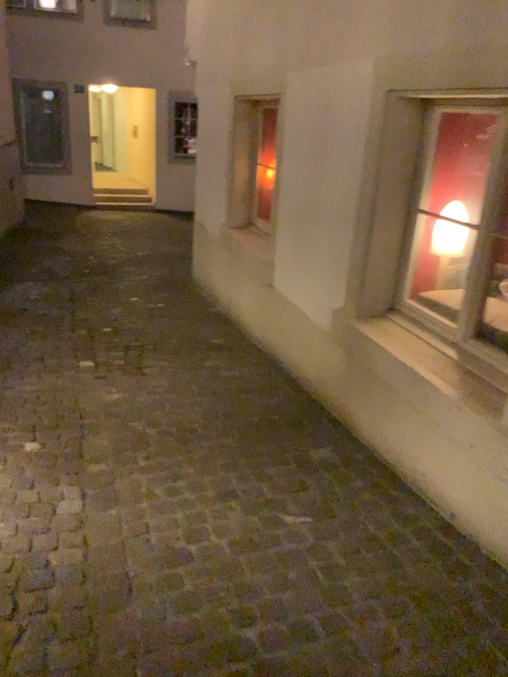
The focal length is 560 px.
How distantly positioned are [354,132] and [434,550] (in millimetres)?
1860

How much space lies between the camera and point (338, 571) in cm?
184

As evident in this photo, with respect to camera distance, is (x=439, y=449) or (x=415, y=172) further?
(x=415, y=172)

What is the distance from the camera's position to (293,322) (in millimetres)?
3541

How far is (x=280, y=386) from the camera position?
340 centimetres

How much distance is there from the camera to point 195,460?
254 cm

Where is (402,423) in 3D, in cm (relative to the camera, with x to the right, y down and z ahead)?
(63, 39, 238)

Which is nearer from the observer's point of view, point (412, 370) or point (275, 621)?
point (275, 621)

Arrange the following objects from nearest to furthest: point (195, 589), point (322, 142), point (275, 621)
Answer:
point (275, 621)
point (195, 589)
point (322, 142)

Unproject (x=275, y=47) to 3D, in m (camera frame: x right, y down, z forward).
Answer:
(0.14, -1.80, 3.58)

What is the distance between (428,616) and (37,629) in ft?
3.69

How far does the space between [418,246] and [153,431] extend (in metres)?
1.59

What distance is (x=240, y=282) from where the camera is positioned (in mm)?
4508

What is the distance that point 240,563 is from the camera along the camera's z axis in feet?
6.13

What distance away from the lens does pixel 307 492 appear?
229cm

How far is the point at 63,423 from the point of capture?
2.87m

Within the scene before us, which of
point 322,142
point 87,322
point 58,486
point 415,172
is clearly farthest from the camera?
point 87,322

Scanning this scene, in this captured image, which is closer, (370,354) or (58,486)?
(58,486)

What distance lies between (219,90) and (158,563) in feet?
13.1

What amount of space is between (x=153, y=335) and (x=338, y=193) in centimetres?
203

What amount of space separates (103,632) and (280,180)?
2.81 m

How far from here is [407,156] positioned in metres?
2.55

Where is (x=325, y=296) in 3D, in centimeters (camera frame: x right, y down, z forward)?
(40, -19, 310)
